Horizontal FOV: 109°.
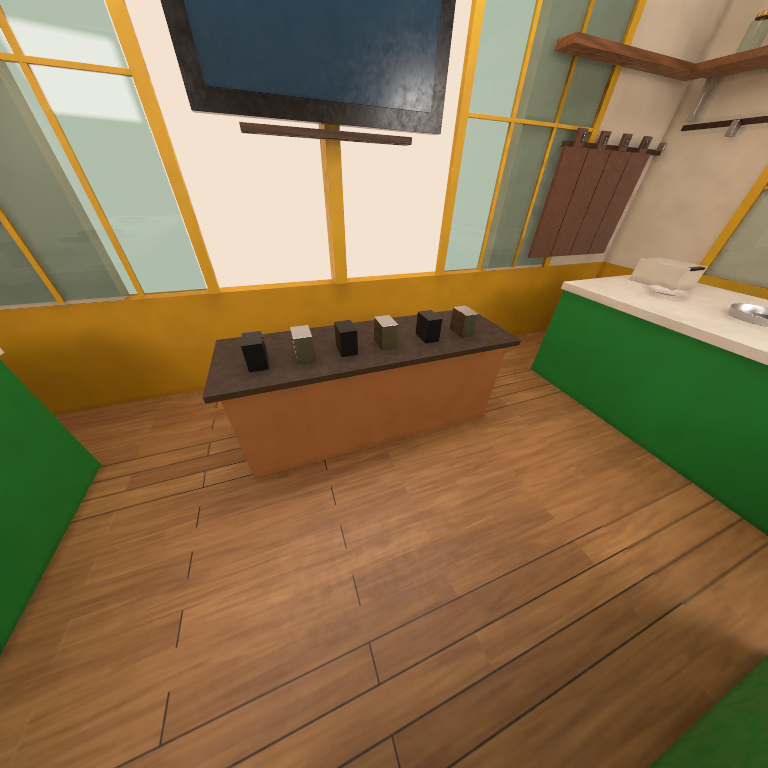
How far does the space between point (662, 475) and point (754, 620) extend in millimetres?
803

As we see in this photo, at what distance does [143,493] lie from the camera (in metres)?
1.664

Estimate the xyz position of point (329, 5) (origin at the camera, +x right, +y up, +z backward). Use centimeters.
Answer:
(-28.9, 200.6, -143.9)

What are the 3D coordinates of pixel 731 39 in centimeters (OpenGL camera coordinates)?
(281.0, 278.5, -219.6)

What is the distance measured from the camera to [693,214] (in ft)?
8.436

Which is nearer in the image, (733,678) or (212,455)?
(733,678)

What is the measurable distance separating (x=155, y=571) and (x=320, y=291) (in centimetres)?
207.8

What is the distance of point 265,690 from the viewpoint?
3.417 ft

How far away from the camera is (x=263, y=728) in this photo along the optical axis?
0.970 meters

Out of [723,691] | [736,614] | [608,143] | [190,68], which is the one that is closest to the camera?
[723,691]

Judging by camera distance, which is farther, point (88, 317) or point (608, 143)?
point (608, 143)

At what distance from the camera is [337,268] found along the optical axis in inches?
88.70

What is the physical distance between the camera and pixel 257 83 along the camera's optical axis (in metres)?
1.505

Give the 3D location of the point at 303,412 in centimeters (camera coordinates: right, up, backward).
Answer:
(-47.3, -16.7, -159.5)

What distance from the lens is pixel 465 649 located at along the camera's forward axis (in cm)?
114.9

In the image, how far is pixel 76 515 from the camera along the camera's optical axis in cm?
154.6

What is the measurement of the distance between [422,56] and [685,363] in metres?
2.550

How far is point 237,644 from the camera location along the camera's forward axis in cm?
114.1

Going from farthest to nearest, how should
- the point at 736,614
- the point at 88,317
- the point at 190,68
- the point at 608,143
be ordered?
the point at 608,143
the point at 88,317
the point at 190,68
the point at 736,614

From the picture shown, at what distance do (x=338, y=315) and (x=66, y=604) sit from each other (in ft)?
7.617

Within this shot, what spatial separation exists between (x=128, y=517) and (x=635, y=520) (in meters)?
2.953

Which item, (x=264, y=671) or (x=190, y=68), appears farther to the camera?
(x=190, y=68)

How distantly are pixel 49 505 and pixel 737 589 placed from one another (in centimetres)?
352.3
